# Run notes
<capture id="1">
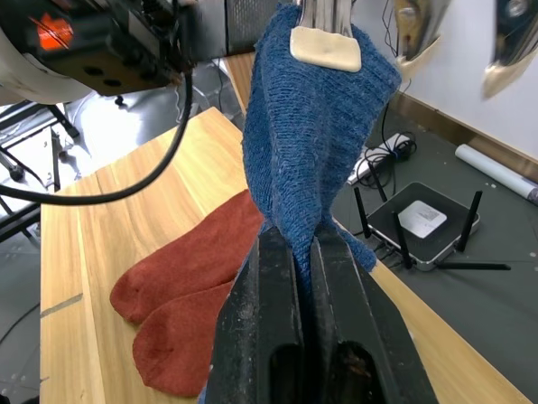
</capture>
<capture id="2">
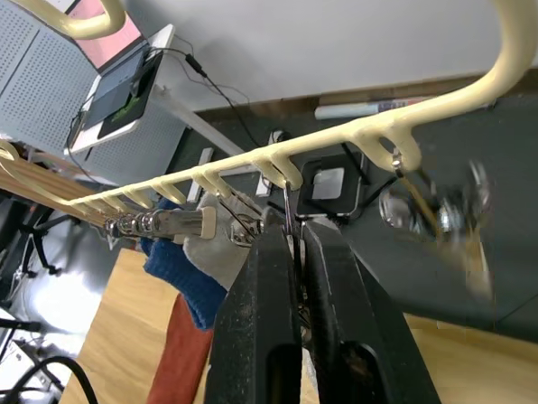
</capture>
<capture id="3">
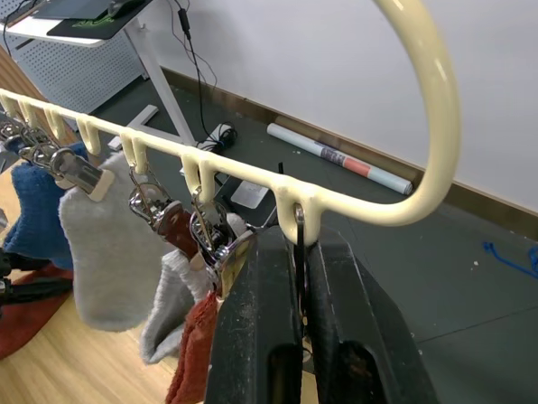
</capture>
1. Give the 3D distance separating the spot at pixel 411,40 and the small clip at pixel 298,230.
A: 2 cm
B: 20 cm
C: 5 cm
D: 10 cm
C
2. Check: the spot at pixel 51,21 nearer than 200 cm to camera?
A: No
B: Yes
B
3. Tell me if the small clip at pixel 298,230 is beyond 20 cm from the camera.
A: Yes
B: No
B
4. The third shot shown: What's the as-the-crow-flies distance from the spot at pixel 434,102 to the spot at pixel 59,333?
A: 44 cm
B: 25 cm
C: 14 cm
A
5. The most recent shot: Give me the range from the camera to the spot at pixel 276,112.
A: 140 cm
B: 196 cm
A
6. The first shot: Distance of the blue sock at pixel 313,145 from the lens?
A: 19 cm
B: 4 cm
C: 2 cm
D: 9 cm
D
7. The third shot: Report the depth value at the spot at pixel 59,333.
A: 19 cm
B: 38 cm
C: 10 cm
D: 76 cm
B
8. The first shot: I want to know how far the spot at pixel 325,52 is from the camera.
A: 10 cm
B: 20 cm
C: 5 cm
A
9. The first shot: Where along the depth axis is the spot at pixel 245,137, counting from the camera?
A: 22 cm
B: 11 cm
B
